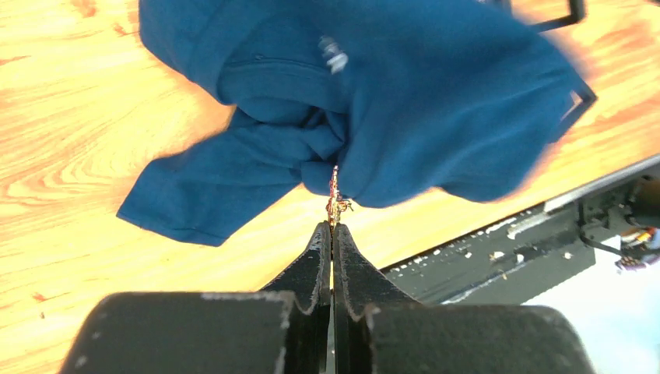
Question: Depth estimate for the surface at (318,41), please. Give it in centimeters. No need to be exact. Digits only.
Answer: 22

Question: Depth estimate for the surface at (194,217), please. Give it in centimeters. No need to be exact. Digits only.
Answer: 26

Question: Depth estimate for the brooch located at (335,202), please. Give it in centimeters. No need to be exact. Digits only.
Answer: 15

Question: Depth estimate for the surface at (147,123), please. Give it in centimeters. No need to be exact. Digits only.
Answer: 25

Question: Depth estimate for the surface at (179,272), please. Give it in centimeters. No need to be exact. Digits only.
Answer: 28

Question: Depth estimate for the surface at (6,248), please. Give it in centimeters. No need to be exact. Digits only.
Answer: 24

